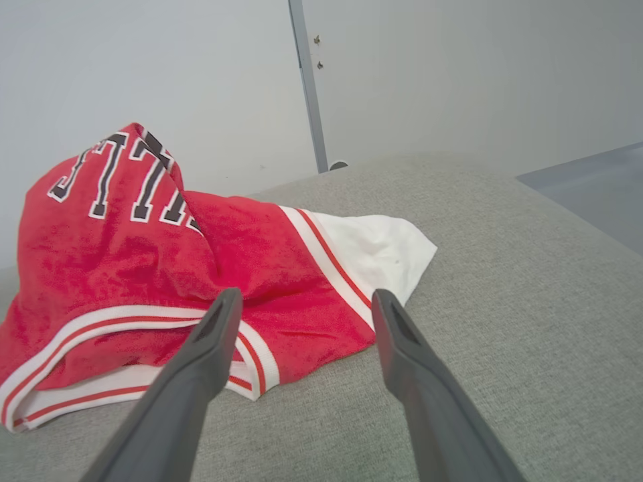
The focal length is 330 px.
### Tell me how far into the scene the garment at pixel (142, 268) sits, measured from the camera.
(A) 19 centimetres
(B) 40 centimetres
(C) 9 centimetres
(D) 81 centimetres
A

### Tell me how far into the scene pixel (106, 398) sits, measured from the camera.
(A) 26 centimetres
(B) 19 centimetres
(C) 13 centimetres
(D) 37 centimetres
B

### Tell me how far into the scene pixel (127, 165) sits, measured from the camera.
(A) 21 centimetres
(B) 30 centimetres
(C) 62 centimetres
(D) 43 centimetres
A

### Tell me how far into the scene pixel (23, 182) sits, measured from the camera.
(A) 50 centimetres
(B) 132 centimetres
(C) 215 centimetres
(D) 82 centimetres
A

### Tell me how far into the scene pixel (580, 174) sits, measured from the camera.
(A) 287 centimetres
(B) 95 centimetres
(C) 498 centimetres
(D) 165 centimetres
B

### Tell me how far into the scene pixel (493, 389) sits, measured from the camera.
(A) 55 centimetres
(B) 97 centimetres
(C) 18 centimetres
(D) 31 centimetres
C

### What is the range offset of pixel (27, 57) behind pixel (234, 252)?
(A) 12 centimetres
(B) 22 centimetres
B

